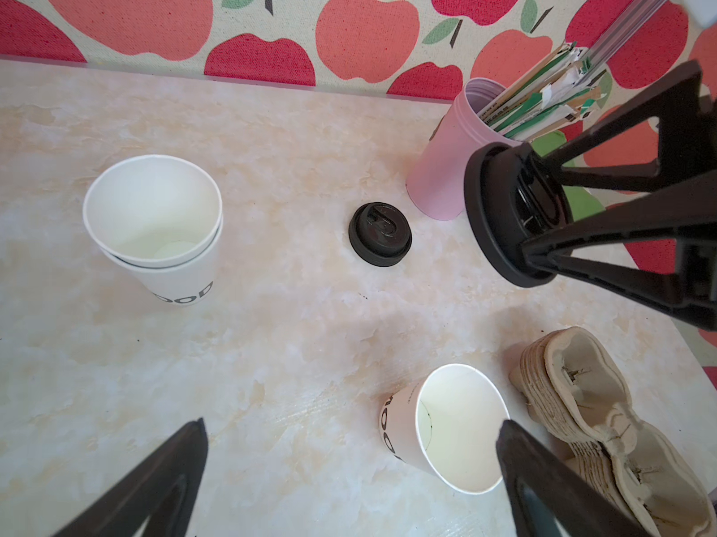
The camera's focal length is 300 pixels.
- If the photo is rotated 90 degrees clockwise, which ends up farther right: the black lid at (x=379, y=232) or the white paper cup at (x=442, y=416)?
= the black lid
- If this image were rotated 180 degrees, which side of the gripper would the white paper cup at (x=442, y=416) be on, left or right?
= left
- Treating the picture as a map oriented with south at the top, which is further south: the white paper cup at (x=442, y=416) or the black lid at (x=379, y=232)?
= the black lid
